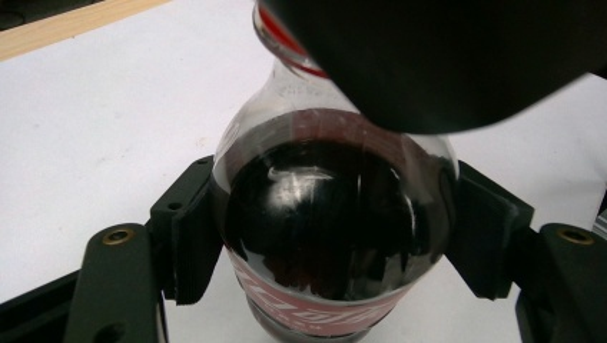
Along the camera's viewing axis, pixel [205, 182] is 8.9 centimeters out.
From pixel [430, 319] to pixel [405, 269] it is 14.9 centimeters.
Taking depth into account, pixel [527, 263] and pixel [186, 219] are 8.2 centimeters apart.
